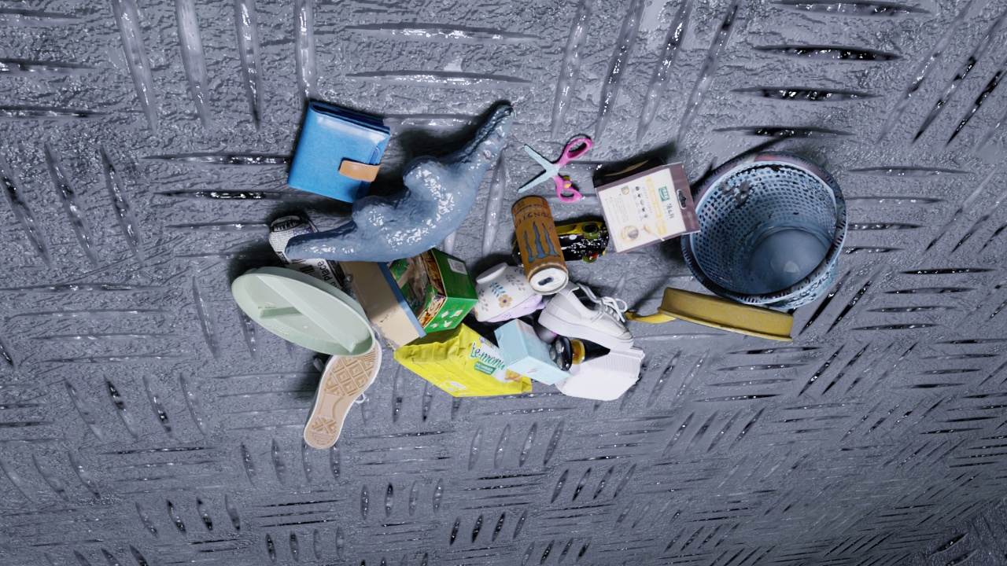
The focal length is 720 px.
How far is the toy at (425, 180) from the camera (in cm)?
96.8
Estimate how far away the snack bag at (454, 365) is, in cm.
126.7
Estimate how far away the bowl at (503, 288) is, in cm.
114.3
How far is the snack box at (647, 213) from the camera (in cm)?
104.2
